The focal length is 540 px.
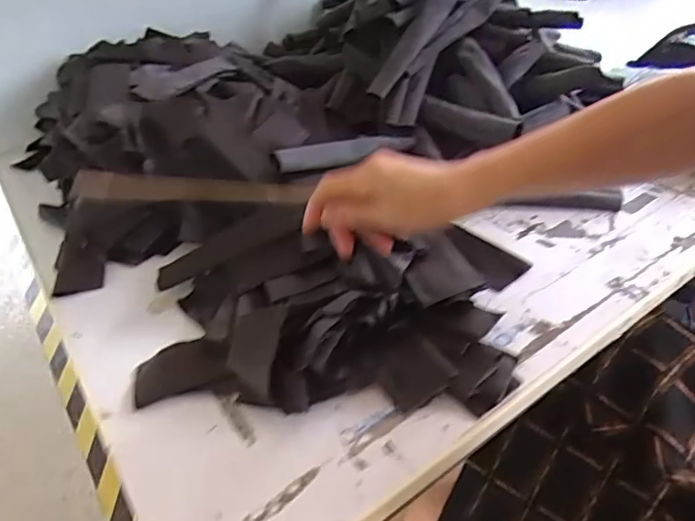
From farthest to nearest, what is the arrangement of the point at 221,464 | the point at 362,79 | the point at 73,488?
the point at 73,488 > the point at 362,79 > the point at 221,464

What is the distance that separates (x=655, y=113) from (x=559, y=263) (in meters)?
0.165

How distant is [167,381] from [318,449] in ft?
0.490

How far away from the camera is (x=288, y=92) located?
73.6cm

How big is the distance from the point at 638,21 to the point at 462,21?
2.774 feet

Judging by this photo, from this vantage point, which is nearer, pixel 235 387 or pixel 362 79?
pixel 235 387

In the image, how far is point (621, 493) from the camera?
1.658ft

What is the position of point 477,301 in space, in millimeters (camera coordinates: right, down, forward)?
(118, 37, 495)

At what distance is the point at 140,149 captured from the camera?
2.008ft

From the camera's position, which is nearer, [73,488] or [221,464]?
[221,464]

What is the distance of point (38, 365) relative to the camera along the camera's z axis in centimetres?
163.0

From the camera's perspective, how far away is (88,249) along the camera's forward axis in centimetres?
60.2

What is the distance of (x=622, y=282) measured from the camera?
1.645 ft

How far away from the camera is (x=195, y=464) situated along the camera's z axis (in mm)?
395

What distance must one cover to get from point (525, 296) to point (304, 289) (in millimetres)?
202

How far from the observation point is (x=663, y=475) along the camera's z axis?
1.599ft

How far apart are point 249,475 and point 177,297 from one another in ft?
0.708

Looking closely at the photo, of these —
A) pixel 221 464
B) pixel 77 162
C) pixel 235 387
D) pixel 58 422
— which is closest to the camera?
pixel 221 464

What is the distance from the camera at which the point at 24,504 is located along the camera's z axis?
1.286m

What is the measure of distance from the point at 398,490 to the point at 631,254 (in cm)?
33.4

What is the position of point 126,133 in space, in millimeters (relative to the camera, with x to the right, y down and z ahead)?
(-250, -143, 613)

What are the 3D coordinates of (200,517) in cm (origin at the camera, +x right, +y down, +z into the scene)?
(-9.8, 17.1, 36.2)

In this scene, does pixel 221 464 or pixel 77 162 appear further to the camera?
pixel 77 162
